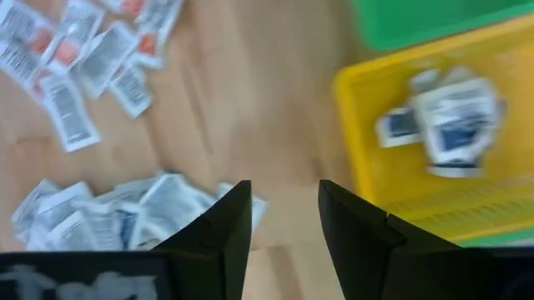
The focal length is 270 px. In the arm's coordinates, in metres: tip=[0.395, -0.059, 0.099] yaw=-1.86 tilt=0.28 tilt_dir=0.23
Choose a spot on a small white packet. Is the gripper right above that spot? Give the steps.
Small white packet: at (78, 133)
Where the gripper would land: (299, 156)
Error right in the picture ≈ -0.186 m
Error up in the picture ≈ 0.018 m
Picture right, in the arm's axes = (cos(yaw), sin(yaw)) = (cos(-1.86), sin(-1.86)) = (-0.285, -0.958)
Picture up, in the arm's axes = (-sin(yaw), cos(yaw)) = (0.958, -0.285)
Move = error right × picture right + error up × picture up = -0.186 × (-0.285, -0.958) + 0.018 × (0.958, -0.285) = (0.070, 0.173) m
Target = tip + move = (0.395, -0.059) + (0.070, 0.173) = (0.465, 0.114) m
Distance to move = √(0.070² + 0.173²) = 0.187 m
Lined up (within 0.02 m)? 0.187 ≥ 0.02, so no
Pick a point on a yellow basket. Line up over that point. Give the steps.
Yellow basket: at (465, 209)
Where the gripper would land: (299, 156)
Error right in the picture ≈ 0.118 m
Error up in the picture ≈ -0.032 m
Picture right, in the arm's axes = (cos(yaw), sin(yaw)) = (cos(-1.86), sin(-1.86)) = (-0.285, -0.958)
Picture up, in the arm's axes = (-sin(yaw), cos(yaw)) = (0.958, -0.285)
Move = error right × picture right + error up × picture up = 0.118 × (-0.285, -0.958) + (-0.032) × (0.958, -0.285) = (-0.064, -0.104) m
Target = tip + move = (0.395, -0.059) + (-0.064, -0.104) = (0.331, -0.163) m
Distance to move = √((-0.064)² + (-0.104)²) = 0.122 m
Lined up to begin with (within 0.02 m)? 0.122 ≥ 0.02, so no
